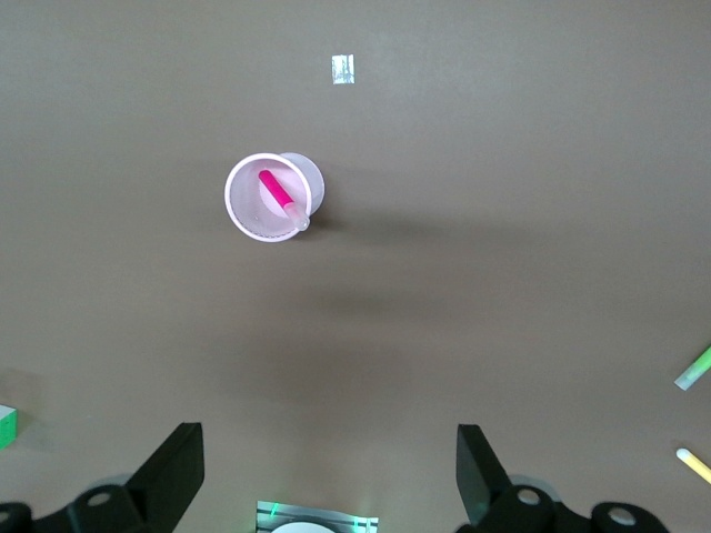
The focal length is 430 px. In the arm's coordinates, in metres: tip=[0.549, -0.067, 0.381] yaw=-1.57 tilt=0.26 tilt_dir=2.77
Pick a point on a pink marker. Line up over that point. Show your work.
Pink marker: at (294, 213)
Where the gripper would land: (380, 220)
Gap right in the image ~ -0.083 m
Gap up in the image ~ 0.025 m
Image right, in the arm's axes = (cos(yaw), sin(yaw)) = (cos(-1.57), sin(-1.57)) = (0.001, -1.000)
Image up, in the arm's axes = (-sin(yaw), cos(yaw)) = (1.000, 0.001)
Move = gap right * image right + gap up * image up = -0.083 * (0.001, -1.000) + 0.025 * (1.000, 0.001) = (0.025, 0.083) m
New position = tip + move = (0.549, -0.067) + (0.025, 0.083) = (0.574, 0.016) m
Distance to move = sqrt(0.025**2 + 0.083**2) = 0.087 m
Already lined up (within 0.02 m)? 0.087 >= 0.02, so no
